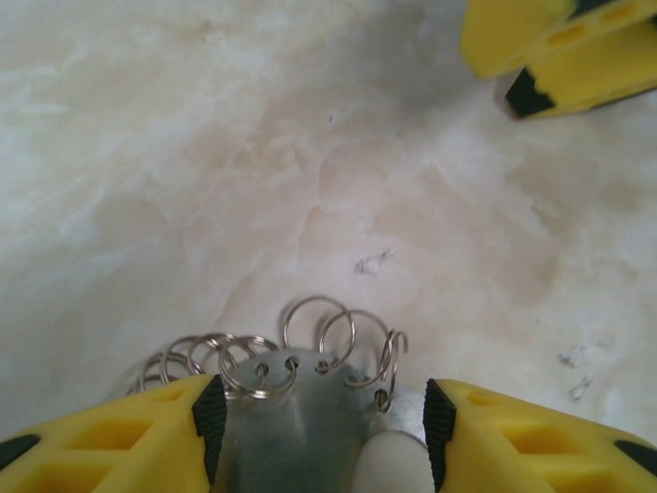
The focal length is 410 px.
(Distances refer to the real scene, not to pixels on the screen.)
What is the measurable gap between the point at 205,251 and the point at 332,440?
0.242ft

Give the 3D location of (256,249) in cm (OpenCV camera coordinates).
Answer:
(-2.5, 0.1, 14.3)

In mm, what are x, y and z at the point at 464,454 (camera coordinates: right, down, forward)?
(24, 36, 71)

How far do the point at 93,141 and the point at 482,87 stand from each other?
0.18 m

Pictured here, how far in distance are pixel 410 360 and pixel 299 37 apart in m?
0.17

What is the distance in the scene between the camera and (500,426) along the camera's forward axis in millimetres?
71

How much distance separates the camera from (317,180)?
6.35 inches

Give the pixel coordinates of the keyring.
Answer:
(298, 427)

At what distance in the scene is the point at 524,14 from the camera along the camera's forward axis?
10.5cm

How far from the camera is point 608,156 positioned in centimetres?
18.6

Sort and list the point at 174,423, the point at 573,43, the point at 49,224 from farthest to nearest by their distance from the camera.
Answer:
1. the point at 49,224
2. the point at 573,43
3. the point at 174,423

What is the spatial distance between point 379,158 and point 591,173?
0.10 meters

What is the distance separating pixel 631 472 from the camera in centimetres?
5.7

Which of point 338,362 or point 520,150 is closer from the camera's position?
point 338,362

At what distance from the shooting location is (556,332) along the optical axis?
138 millimetres

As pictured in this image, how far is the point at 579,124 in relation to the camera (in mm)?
195

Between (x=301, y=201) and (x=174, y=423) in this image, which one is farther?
(x=301, y=201)

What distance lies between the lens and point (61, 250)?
5.32 inches
